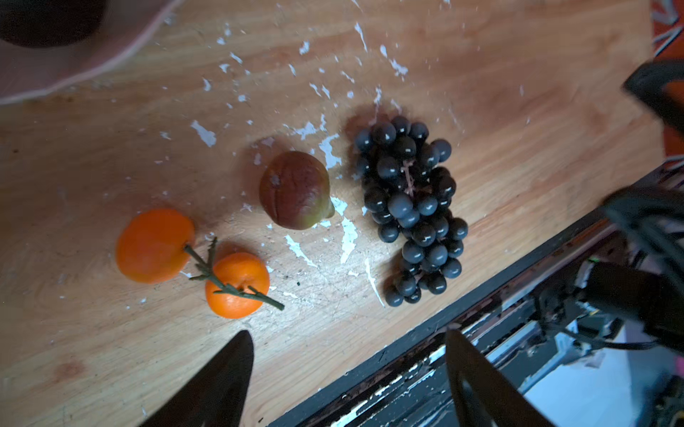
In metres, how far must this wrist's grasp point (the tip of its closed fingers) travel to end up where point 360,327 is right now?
0.149

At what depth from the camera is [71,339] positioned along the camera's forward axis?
160mm

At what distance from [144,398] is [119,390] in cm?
1.7

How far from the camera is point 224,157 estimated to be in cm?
18.3

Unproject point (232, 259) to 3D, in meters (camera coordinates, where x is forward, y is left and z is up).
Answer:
(0.171, 0.081, -0.035)

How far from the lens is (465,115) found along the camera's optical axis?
0.254 m

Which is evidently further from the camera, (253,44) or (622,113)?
(622,113)

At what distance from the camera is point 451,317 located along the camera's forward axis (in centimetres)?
27.4

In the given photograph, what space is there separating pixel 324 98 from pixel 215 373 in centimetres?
18.9

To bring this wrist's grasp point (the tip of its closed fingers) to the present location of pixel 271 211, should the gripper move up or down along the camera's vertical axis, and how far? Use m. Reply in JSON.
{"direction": "up", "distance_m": 0.047}

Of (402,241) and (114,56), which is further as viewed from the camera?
(402,241)

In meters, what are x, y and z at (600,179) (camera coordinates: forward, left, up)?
(0.341, -0.363, 0.037)

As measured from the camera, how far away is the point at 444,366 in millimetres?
273

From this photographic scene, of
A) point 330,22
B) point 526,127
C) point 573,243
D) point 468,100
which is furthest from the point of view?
point 573,243

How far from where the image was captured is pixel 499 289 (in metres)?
0.294

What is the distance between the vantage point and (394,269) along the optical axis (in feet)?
0.785

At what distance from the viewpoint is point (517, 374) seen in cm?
31.0

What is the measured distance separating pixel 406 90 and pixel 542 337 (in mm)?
350

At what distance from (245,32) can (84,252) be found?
7.19 inches

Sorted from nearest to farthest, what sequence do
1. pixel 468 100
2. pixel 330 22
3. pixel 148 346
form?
pixel 148 346 → pixel 330 22 → pixel 468 100

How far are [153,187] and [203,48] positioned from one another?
10.0 centimetres

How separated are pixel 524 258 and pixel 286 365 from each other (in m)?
0.302

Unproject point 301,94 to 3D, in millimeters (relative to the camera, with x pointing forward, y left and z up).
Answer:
(198, 36, 87)

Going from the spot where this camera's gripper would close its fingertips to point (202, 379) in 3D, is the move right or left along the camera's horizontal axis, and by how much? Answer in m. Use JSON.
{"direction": "left", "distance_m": 0.041}

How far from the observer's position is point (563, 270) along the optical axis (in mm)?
326

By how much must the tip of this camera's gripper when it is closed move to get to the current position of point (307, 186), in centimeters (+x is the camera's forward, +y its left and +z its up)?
(6.5, 2.5, 6.3)

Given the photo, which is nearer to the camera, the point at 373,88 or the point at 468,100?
the point at 373,88
